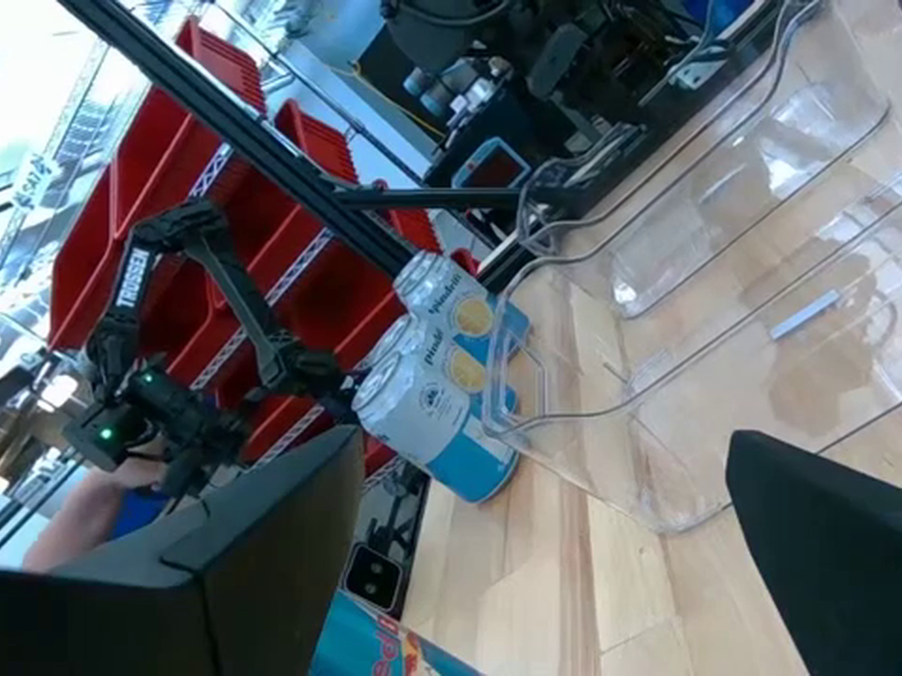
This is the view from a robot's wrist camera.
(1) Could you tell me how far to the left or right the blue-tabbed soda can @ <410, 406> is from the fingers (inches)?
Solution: Left: 2.6 in.
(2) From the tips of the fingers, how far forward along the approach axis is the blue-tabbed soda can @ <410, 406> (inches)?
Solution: Approximately 11.3 in.
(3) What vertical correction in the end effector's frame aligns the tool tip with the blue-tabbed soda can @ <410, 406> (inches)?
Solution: Down: 5.4 in.
